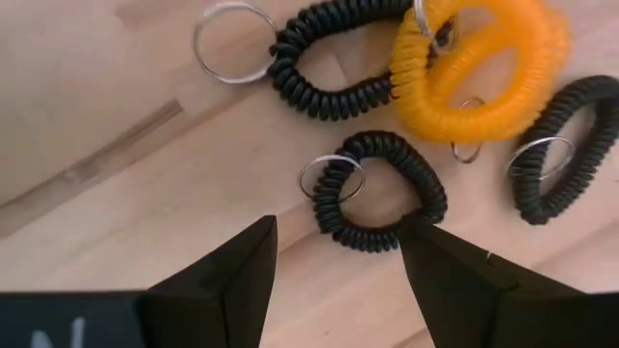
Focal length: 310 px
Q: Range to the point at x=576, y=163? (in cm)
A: 13.0
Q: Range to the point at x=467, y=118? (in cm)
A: 10.3
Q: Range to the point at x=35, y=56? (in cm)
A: 9.0
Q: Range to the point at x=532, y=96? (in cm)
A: 10.2
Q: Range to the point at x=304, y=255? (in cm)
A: 12.9
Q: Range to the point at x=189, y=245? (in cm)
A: 11.9
